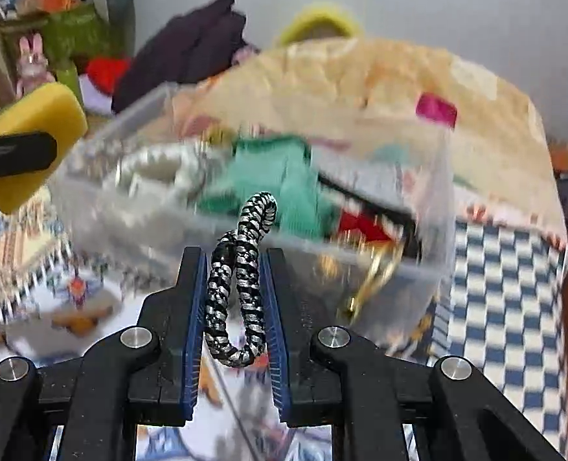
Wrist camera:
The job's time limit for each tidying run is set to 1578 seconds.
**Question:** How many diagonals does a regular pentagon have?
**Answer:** Five diagonals

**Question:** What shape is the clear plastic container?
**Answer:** A rectangular open box

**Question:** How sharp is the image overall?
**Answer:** Rather soft and slightly blurry

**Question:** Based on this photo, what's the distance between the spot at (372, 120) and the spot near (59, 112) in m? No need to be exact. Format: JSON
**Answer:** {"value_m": 0.61}

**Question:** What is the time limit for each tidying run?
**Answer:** The time limit is 1578 seconds per run.

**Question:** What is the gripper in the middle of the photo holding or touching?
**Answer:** It has a looped black and white braided cord between its fingers.

